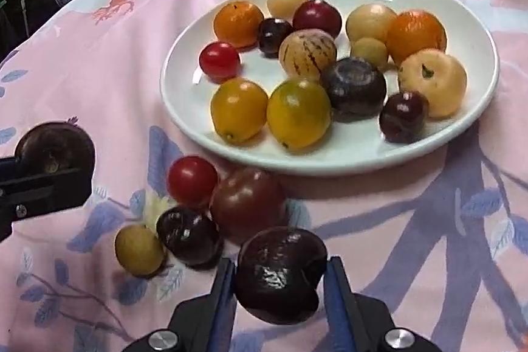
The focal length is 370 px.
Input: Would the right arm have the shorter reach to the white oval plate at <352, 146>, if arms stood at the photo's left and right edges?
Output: yes
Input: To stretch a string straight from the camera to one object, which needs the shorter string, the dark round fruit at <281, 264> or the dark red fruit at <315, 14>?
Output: the dark round fruit
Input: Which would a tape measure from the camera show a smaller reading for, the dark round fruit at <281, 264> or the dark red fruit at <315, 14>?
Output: the dark round fruit
